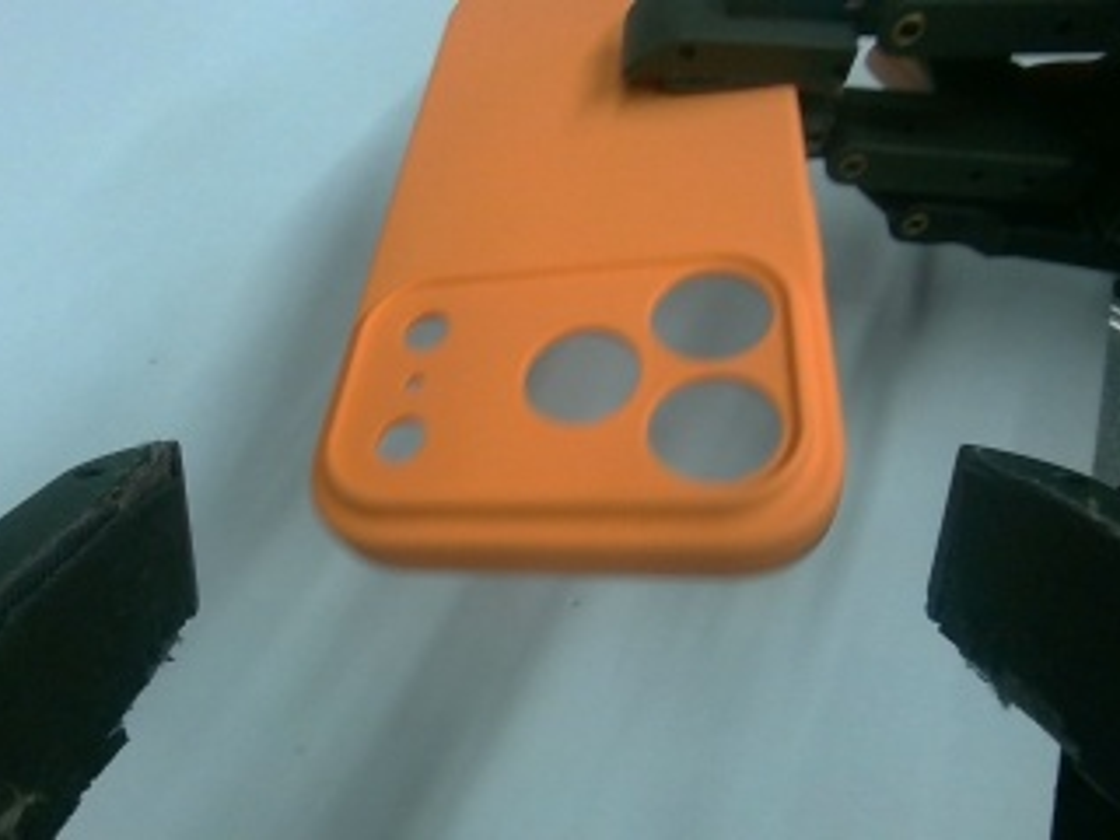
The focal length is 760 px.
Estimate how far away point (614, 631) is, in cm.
19.3
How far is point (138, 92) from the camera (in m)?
0.236
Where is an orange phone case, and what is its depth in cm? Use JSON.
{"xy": [600, 197], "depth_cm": 12.6}
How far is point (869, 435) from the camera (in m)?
0.234
